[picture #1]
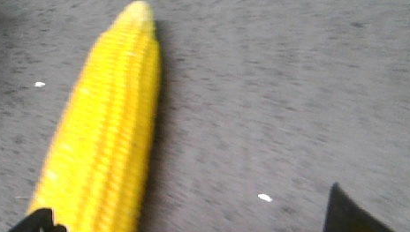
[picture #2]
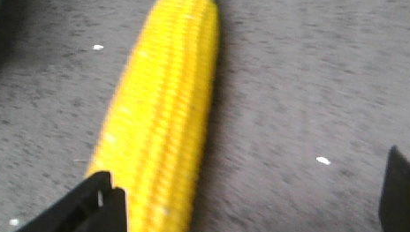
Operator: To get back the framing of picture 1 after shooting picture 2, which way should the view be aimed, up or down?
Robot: Up.
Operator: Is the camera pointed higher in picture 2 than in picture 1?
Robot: No.
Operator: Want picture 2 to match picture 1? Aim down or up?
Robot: Up.
